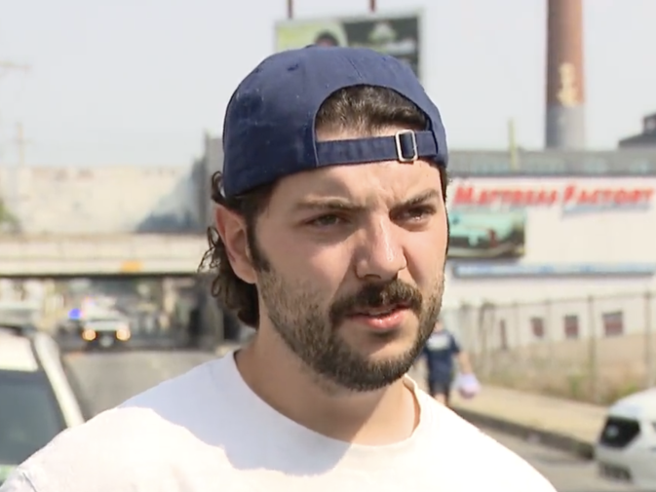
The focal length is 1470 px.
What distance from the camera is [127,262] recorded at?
230ft

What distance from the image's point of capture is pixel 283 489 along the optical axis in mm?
2092

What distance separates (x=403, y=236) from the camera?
2.12m

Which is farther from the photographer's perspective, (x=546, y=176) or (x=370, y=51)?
(x=546, y=176)

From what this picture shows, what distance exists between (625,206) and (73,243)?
97.7 ft

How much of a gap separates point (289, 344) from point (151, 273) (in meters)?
69.6

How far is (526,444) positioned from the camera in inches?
750

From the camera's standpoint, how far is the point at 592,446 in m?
16.9

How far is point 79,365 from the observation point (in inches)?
1645

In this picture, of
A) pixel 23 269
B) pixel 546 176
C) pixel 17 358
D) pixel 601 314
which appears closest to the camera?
pixel 17 358

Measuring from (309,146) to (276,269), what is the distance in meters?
0.20

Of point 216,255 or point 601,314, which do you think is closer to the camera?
point 216,255

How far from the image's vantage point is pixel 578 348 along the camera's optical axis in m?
39.0

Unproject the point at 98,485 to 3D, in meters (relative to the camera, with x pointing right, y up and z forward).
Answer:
(-0.32, -0.33, 2.07)

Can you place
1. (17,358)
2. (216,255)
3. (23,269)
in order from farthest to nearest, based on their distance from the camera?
(23,269), (17,358), (216,255)

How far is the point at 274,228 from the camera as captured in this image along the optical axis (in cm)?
218

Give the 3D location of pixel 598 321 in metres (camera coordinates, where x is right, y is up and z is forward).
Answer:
(8.02, -2.23, 43.55)

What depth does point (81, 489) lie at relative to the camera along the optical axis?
6.78ft

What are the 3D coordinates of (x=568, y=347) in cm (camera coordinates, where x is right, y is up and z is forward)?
(642, -270, 3910)

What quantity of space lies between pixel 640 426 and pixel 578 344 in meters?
27.3

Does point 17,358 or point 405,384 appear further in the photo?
point 17,358

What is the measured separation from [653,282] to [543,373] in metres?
20.5

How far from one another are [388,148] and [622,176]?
1961 inches
